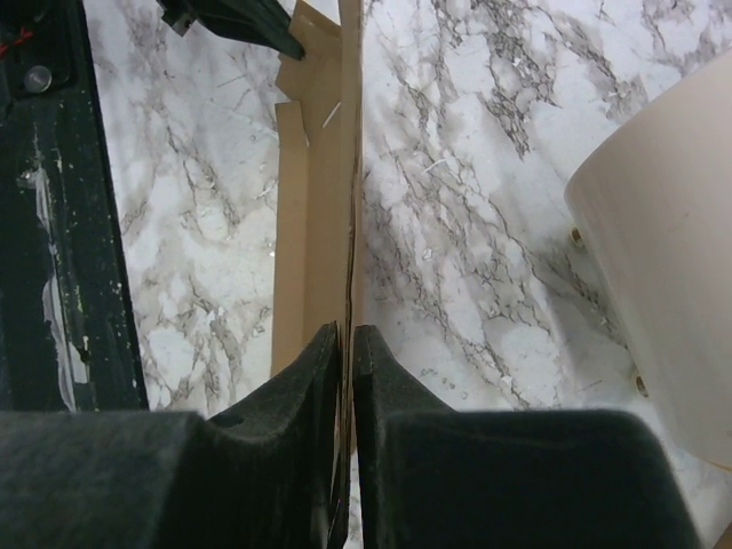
**i need the depth for point (200,301)**
~40.8 centimeters

**i need the depth for point (152,333)**
~41.0 centimeters

**i need the depth for point (586,152)**
~38.3 centimeters

